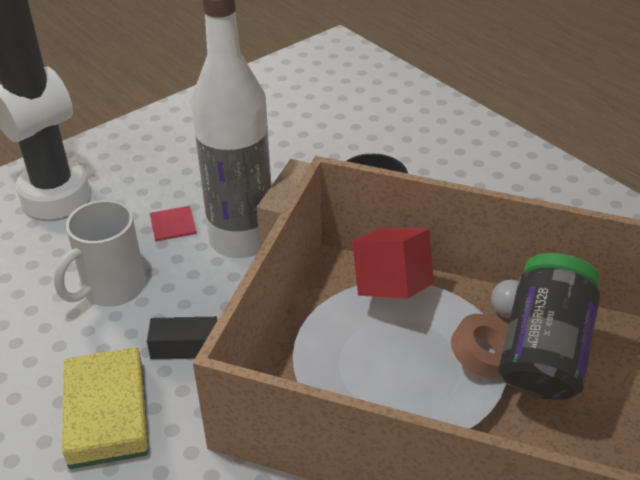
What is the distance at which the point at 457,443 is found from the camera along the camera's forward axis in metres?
0.668

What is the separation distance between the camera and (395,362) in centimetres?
86.2

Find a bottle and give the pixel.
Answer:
(230, 137)

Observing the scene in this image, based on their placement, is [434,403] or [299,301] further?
[299,301]

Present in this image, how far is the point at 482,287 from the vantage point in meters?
0.943

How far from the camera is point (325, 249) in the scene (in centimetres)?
99.1

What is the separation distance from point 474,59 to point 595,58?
43.0cm

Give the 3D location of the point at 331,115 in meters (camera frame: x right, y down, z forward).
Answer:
(0.016, -0.170, 1.196)

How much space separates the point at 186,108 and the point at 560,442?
0.686m

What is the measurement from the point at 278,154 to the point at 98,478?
0.499 metres

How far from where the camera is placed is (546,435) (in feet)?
2.626

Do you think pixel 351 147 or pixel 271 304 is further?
pixel 351 147

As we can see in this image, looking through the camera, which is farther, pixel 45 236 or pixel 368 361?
pixel 45 236

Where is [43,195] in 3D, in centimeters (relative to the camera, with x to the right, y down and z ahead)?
(-32.1, -5.2, 101.9)

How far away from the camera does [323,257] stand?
981 millimetres

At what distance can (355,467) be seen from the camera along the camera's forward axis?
73.6cm

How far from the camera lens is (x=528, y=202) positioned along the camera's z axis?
0.865 meters

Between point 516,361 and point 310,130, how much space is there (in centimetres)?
51.4
